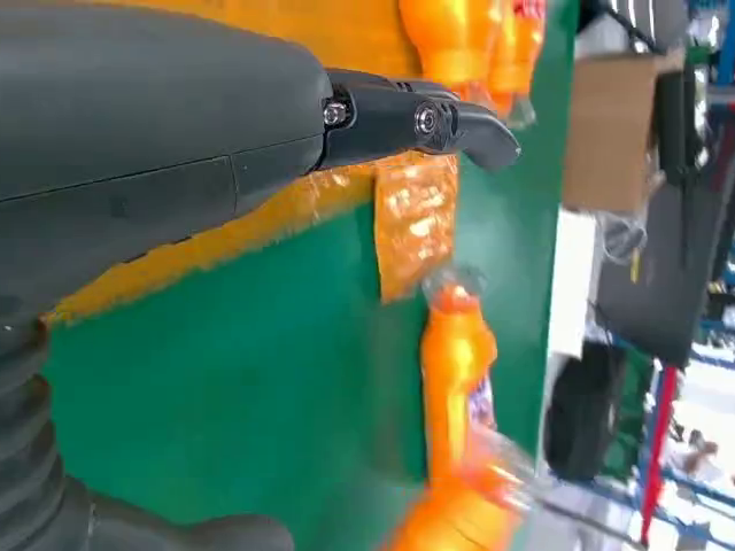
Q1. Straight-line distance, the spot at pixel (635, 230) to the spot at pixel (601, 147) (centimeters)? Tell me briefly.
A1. 32.7 cm or so.

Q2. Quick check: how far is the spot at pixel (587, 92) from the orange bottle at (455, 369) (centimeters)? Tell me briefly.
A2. ~46.2 cm

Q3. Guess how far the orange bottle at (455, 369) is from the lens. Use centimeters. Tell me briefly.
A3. I'd say 47.5 cm.

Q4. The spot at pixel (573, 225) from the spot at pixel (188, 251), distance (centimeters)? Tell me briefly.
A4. approx 67.9 cm

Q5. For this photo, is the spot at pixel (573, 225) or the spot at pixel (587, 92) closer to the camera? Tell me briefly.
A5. It looks like the spot at pixel (587, 92) is nearer.

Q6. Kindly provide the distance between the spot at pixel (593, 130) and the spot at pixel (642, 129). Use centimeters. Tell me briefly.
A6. 6.5 cm or so.

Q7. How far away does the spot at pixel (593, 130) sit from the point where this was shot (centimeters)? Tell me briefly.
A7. Its depth is about 69.0 cm.

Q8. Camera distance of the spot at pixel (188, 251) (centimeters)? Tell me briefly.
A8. The camera is 29.1 cm from the spot at pixel (188, 251).

